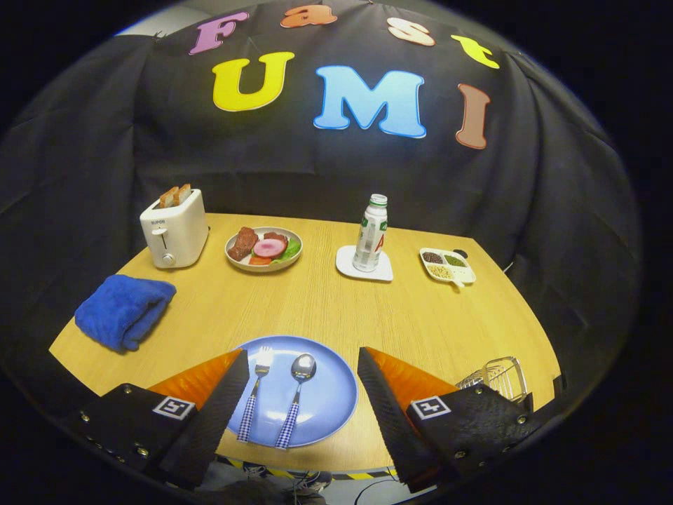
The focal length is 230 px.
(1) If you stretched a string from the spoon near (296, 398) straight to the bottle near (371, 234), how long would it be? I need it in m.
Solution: About 0.388 metres apart.
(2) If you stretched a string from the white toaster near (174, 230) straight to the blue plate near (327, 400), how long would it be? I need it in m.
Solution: About 0.506 metres apart.
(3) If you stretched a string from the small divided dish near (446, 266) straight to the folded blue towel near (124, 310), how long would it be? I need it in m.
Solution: About 0.754 metres apart.
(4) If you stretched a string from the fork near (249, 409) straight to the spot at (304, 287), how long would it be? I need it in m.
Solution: About 0.317 metres apart.
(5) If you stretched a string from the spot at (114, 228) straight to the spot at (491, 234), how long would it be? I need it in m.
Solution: About 1.641 metres apart.
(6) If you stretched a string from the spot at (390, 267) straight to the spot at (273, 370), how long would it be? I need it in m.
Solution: About 0.393 metres apart.
